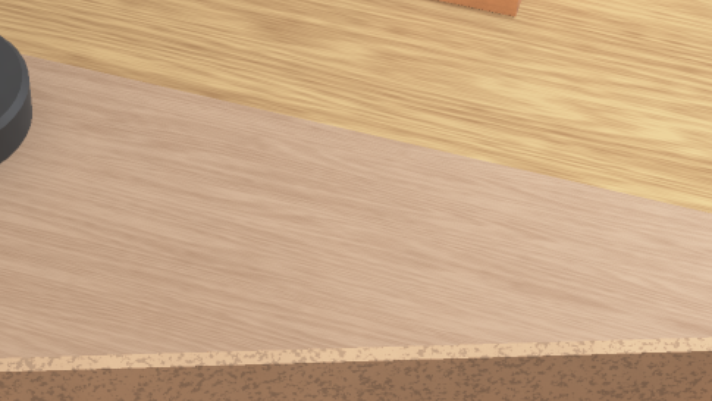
How far into the scene is point column 112, row 253, counting from the camera? Answer: approximately 1137 mm
Distance from camera: which is greater, point column 612, row 287 or point column 405, row 398? Answer: point column 612, row 287
Along the camera's optical axis, how much farther is point column 461, row 193 than point column 585, row 389? Answer: approximately 283 mm
